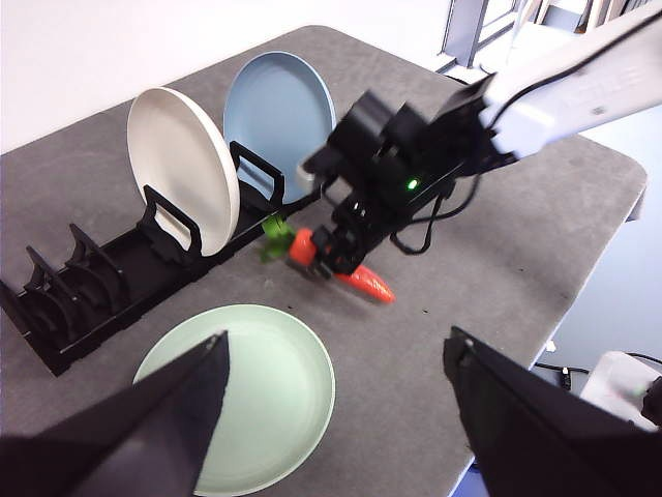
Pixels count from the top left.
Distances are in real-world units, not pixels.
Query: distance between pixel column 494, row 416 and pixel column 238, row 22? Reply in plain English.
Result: About 103.2cm apart.
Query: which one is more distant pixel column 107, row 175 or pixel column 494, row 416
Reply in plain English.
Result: pixel column 107, row 175
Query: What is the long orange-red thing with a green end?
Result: A toy carrot.
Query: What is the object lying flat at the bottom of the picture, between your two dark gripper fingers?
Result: It is a pale green plate.
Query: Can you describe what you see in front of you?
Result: I see a dark grey table with a black rack holding a cream plate and a blue plate upright, and a pale green plate lying flat nearby. Another robot arm, white with a black gripper, reaches in from the upper right over an orange-red carrot with a green top. My own dark gripper fingers are visible at the bottom of the view.
